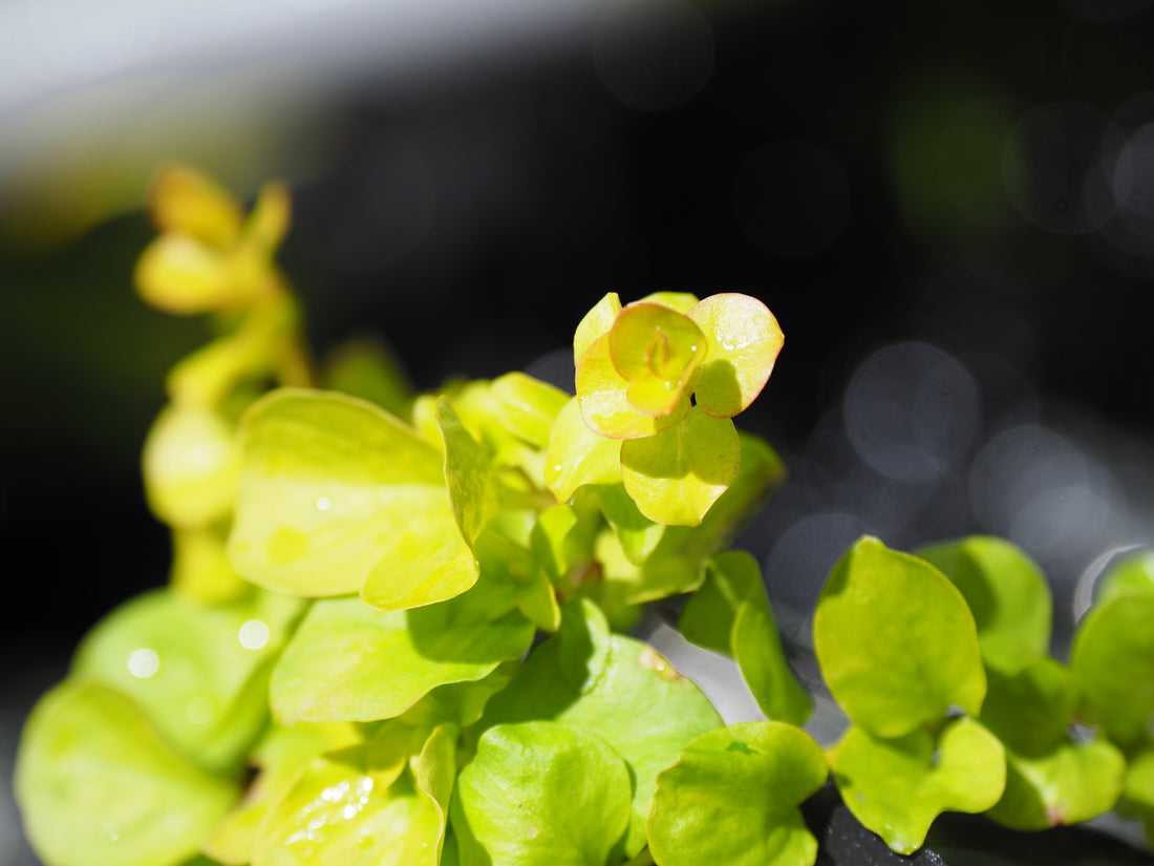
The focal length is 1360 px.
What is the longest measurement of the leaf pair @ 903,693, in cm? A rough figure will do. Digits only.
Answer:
2
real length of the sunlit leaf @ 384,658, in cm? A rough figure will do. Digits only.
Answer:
2
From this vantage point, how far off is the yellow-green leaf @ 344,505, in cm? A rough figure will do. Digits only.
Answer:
10
